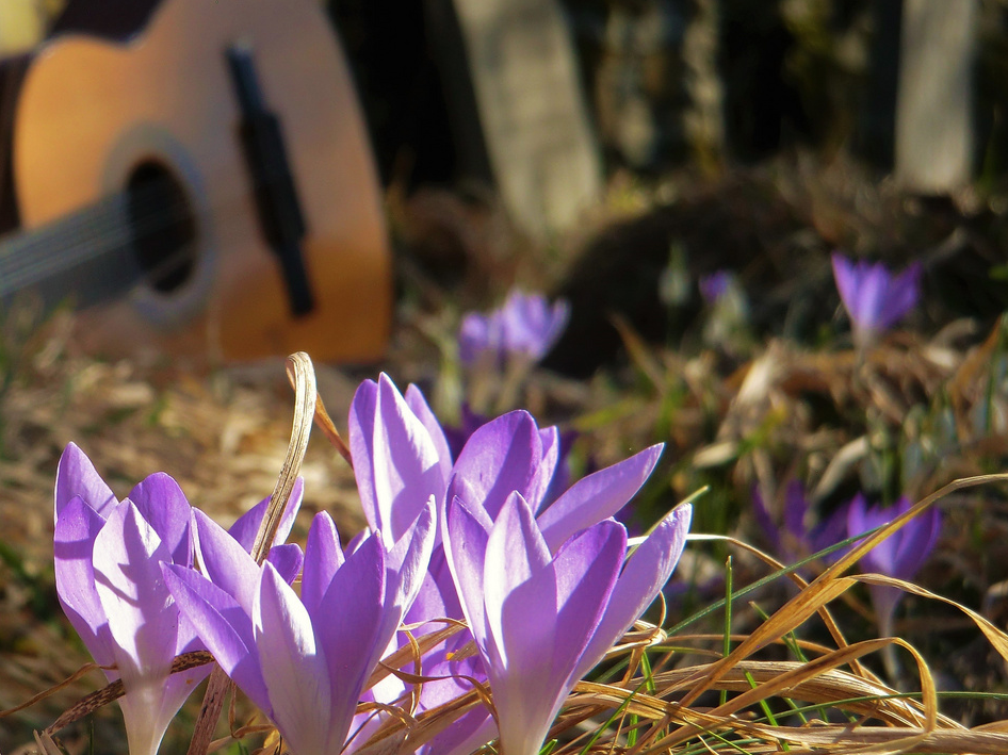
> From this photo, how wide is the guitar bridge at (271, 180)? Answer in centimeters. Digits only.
3.3
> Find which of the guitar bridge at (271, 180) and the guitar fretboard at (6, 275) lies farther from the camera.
guitar bridge
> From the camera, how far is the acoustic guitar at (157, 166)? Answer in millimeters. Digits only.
1300
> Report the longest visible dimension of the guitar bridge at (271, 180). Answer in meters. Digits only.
0.220
